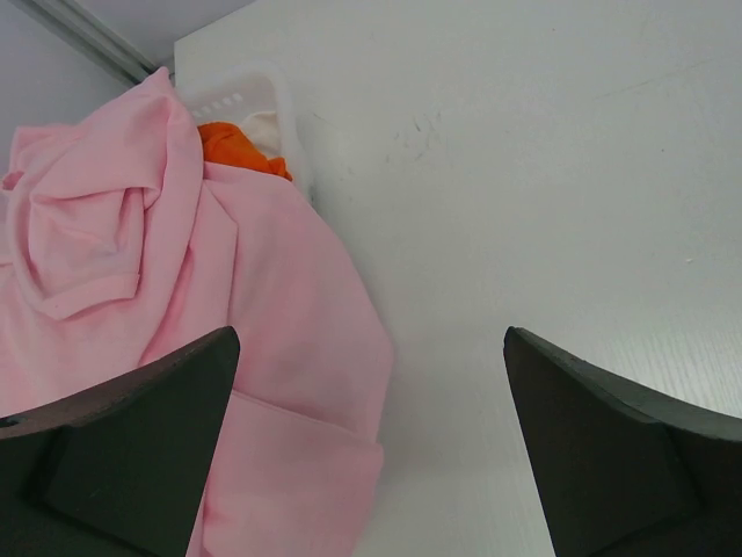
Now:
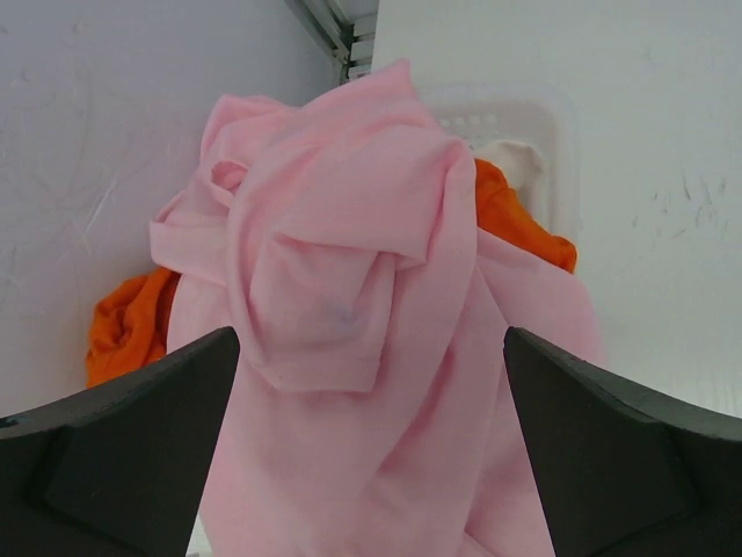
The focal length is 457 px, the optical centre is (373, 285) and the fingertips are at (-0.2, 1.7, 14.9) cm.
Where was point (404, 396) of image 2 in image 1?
[157, 293]
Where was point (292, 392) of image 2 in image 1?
[68, 317]
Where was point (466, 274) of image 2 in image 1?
[193, 192]
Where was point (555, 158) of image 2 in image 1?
[278, 109]
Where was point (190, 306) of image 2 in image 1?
out of view
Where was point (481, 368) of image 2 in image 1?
[215, 257]
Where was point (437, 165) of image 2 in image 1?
[156, 117]
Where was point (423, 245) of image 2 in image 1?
[155, 177]
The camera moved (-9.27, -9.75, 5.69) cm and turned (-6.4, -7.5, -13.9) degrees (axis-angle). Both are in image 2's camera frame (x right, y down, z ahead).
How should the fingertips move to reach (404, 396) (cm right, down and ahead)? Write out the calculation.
Same point in image 1: (157, 293)
Lens distortion: small
With the camera's turn undone = (157, 293) rotated by (6.4, 7.5, 13.9) degrees = (234, 200)
Shift in y = 200 − 396 = -196 px
Pixels from centre = 200 − 285 = -85 px
Depth = (focal length × move down − pixels from centre × move ahead) / shift = (457 × (-9.75) − (-85) × 5.69) / (-196) = (-4455.75 − (-483.65)) / (-196) = -3972.1 / (-196) = 20.3 cm
Right of the camera = (x − centre x) × depth / focal length = (404 − 373) × 20.3 / 457 = 1.4 cm
Down from the camera = (y − centre y) × depth / focal length = (396 − 285) × 20.3 / 457 = 4.9 cm
Offset = (right, down, depth) − fingertips = (1.4, 4.9, 20.3) − (-0.2, 1.7, 14.9) = (1.6, 3.2, 5.4) cm
Between the fingers? no
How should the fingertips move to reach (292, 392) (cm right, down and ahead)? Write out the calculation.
Same point in image 1: (68, 317)
Lens distortion: small
With the camera's turn undone = (68, 317) rotated by (6.4, 7.5, 13.9) degrees = (153, 203)
Shift in y = 203 − 392 = -189 px
Pixels from centre = 203 − 285 = -82 px
Depth = (focal length × move down − pixels from centre × move ahead) / shift = (457 × (-9.75) − (-82) × 5.69) / (-189) = (-4455.75 − (-466.58)) / (-189) = -3989.17 / (-189) = 21.1 cm
Right of the camera = (x − centre x) × depth / focal length = (292 − 373) × 21.1 / 457 = -3.7 cm
Down from the camera = (y − centre y) × depth / focal length = (392 − 285) × 21.1 / 457 = 4.9 cm
Offset = (right, down, depth) − fingertips = (-3.7, 4.9, 21.1) − (-0.2, 1.7, 14.9) = (-3.5, 3.2, 6.2) cm
Between the fingers? no
